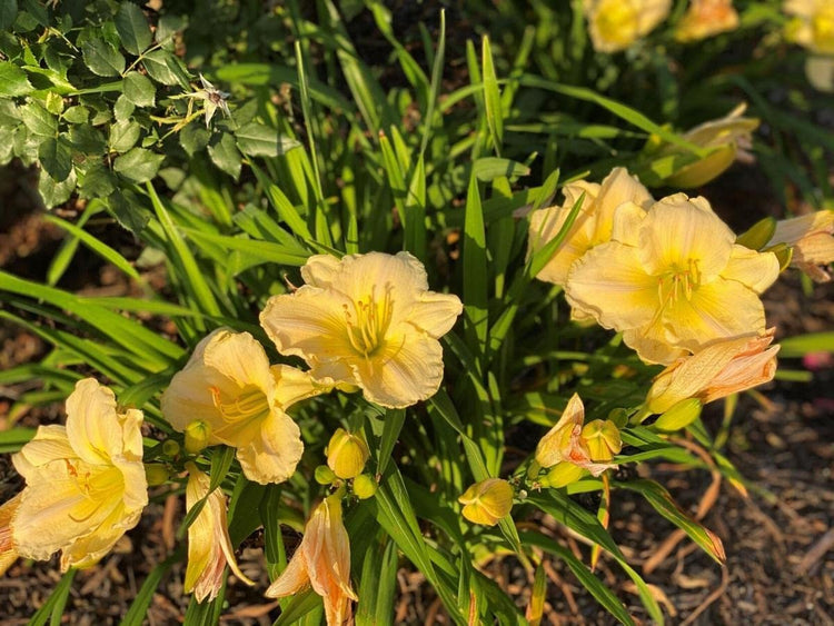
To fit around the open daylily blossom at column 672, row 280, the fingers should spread 0.09 meters.
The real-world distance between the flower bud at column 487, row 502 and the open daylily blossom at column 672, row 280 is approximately 0.13 meters.
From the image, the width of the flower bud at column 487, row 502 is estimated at 0.02 meters.
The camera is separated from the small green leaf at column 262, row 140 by 0.53 meters.
